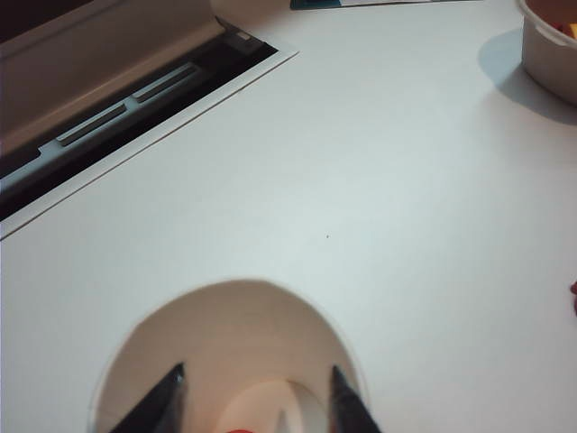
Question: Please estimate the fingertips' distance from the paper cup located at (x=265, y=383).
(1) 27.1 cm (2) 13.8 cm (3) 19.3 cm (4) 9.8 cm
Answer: (4)

